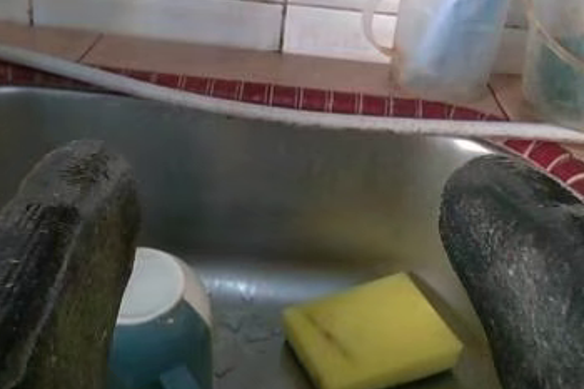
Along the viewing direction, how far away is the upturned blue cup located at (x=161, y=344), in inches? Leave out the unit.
13.2

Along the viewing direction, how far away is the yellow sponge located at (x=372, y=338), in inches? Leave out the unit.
16.7

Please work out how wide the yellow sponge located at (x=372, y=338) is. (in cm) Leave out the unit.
9.7

